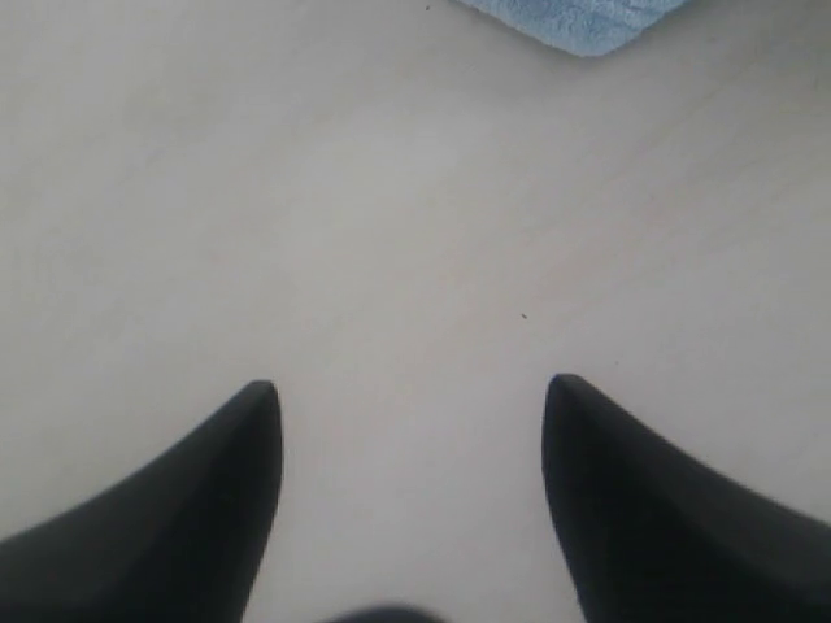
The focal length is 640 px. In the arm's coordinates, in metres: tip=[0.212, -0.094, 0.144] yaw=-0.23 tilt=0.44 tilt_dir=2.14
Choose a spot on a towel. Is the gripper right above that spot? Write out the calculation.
Towel: pixel (581, 26)
Going straight down, the gripper lands at: (536, 339)
Gap right in the picture ≈ 0.015 m
Gap up in the picture ≈ 0.123 m
Picture right, in the arm's axes = (cos(yaw), sin(yaw)) = (cos(-0.23), sin(-0.23)) = (0.974, -0.228)
Picture up, in the arm's axes = (-sin(yaw), cos(yaw)) = (0.228, 0.974)
Move = gap right × picture right + gap up × picture up = 0.015 × (0.974, -0.228) + 0.123 × (0.228, 0.974) = (0.043, 0.116) m
New position = tip + move = (0.212, -0.094) + (0.043, 0.116) = (0.255, 0.022) m
Distance to move = √(0.043² + 0.116²) = 0.124 m
Lined up (within 0.02 m)? 0.124 ≥ 0.02, so no
